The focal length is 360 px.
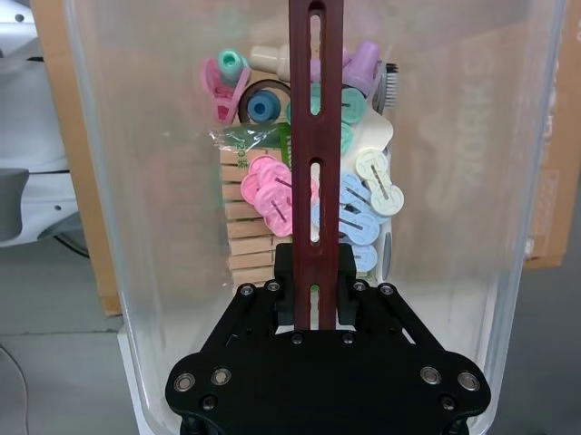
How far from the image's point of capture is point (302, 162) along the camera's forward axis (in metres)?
0.144

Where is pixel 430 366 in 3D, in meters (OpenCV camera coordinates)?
(0.045, 0.047, 0.111)

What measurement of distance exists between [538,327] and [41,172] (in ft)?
4.812

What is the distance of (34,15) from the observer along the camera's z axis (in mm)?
367

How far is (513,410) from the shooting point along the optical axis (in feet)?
4.322

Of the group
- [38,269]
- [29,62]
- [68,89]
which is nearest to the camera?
[68,89]

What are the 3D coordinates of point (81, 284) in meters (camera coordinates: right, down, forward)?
(-0.569, 0.182, 0.970)

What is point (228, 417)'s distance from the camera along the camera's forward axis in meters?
0.097

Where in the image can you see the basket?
[119,227]

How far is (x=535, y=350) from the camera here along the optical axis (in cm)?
123.2

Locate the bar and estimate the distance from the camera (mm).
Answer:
[313,136], 142 mm

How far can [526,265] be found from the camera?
0.516 metres

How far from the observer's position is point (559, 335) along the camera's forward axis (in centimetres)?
120.1

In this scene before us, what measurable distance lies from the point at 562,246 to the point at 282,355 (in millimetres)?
565

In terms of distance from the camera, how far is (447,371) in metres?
0.109

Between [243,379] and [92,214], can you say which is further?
[92,214]

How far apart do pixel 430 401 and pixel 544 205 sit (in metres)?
0.507

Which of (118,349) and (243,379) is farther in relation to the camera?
(118,349)

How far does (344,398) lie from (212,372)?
41 mm
